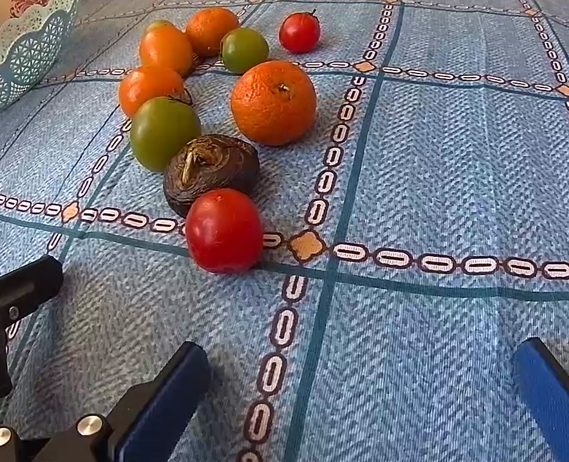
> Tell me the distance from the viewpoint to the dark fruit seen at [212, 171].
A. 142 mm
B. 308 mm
A
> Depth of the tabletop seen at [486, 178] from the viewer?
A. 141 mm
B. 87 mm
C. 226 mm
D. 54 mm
A
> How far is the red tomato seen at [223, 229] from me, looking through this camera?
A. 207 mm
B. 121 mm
B
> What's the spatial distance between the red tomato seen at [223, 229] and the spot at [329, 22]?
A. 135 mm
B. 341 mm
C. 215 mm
C
